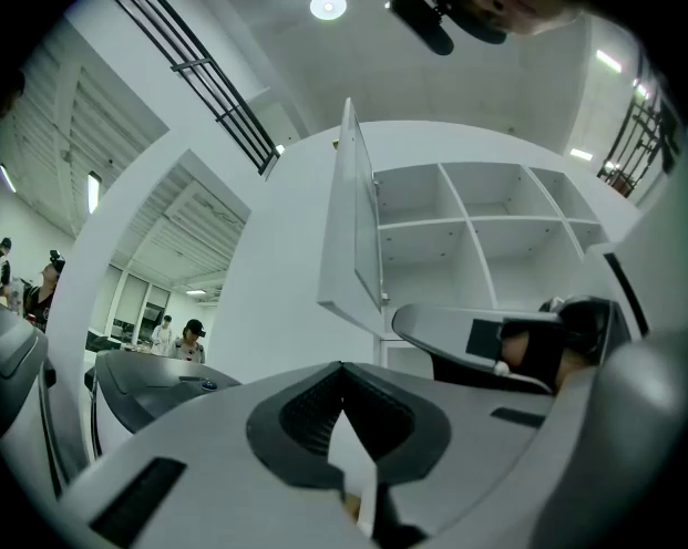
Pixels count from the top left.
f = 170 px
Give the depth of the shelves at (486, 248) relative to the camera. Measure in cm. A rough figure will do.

Estimated at 51 cm.

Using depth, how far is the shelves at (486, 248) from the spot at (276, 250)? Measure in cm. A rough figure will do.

109 cm

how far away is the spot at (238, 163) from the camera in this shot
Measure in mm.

1293 mm, roughly.

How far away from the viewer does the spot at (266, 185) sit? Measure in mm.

It's roughly 1654 mm from the lens.

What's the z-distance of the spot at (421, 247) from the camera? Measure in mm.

That's 561 mm.

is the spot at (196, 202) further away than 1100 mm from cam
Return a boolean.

true

